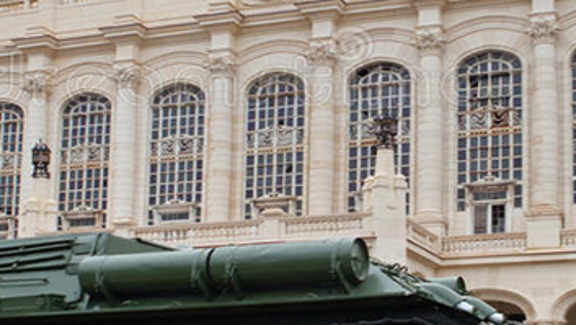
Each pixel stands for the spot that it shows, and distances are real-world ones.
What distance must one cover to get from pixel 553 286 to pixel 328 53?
1035 cm

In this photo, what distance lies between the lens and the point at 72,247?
606 inches

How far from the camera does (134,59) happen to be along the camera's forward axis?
4715 centimetres

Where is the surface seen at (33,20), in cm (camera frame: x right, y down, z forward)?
(-892, -497, 4960)

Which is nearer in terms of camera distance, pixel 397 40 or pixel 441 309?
pixel 441 309

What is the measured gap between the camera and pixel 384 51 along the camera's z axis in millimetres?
44690

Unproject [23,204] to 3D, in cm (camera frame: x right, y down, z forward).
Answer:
(-824, 132, 4426)

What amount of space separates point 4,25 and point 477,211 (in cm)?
1828

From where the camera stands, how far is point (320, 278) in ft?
44.4

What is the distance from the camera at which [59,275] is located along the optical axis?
15.2 meters

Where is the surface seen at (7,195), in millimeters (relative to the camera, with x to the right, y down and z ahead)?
(-9581, 1116, 48461)

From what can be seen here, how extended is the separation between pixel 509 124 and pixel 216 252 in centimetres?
2995

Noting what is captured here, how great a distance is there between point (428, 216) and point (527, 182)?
3.14m

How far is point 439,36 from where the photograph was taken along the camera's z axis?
43.5 m

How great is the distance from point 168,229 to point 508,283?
9656 mm

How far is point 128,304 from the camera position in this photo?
14329 mm

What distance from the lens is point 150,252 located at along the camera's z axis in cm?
1496

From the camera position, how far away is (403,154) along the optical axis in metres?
44.0

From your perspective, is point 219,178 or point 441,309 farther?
point 219,178

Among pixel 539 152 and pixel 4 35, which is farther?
pixel 4 35

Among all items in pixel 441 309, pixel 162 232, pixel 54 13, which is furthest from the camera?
pixel 54 13

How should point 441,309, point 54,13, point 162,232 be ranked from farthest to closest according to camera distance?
point 54,13, point 162,232, point 441,309

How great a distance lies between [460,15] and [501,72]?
2195mm
